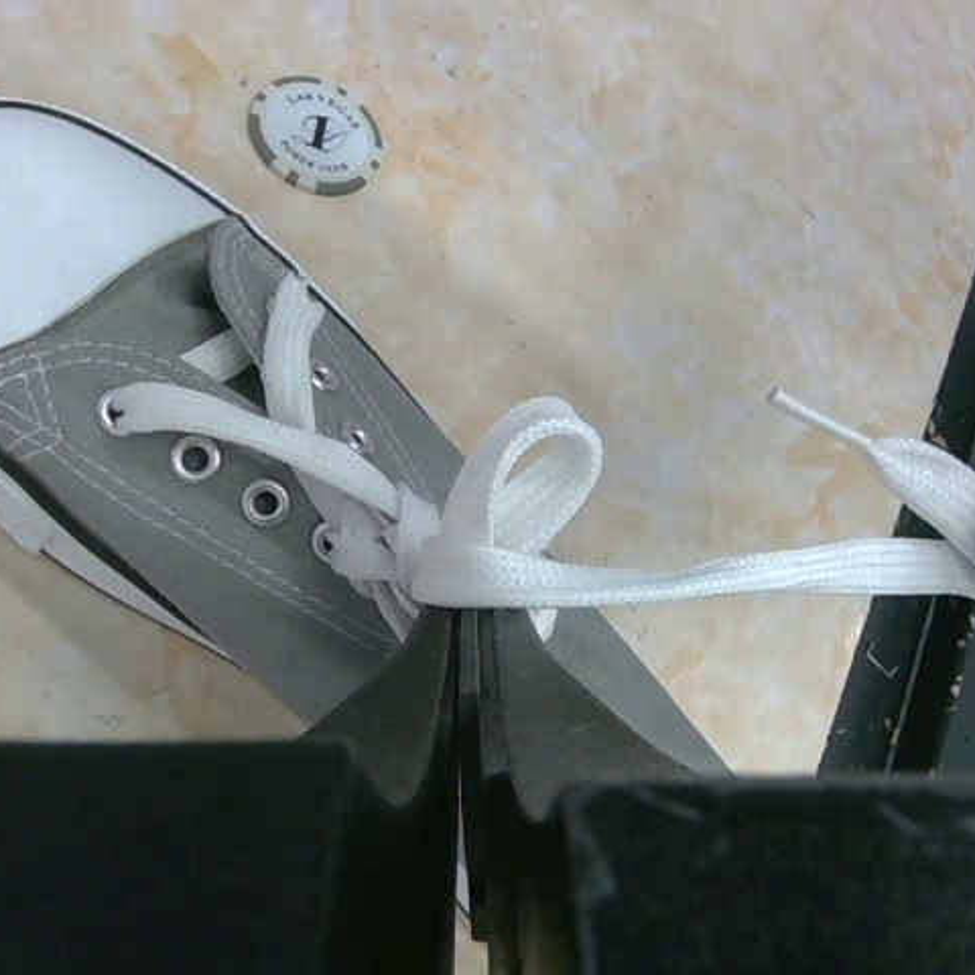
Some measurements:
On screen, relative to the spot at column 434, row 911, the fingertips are higher.
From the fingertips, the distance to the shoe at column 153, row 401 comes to 69 mm.
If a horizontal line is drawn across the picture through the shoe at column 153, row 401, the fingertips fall below it.
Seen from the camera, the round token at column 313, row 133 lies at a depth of 259 mm.
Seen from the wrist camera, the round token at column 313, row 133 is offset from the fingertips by 48 mm left.
